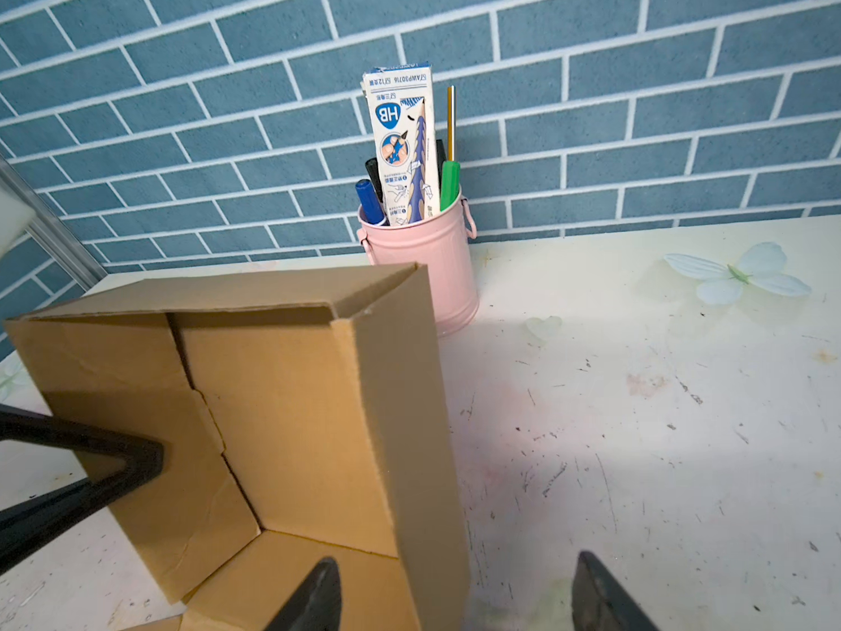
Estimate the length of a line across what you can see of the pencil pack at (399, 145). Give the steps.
Actual size ≈ 4.8 cm
Opposite edges: (375, 148), (434, 142)
Size in pixels = √((434 − 375)² + (148 − 142)²) = 59 px
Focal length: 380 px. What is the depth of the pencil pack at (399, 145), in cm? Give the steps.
Depth = focal length × actual size ÷ size in pixels = 380 × 4.8 ÷ 59 = 30.9 cm
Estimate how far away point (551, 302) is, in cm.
39.5
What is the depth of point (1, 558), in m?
0.135
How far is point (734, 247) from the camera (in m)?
0.400
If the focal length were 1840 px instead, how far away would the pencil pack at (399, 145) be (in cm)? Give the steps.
Depth = focal length × actual size ÷ size in pixels = 1840 × 4.8 ÷ 59 = 149.7 cm
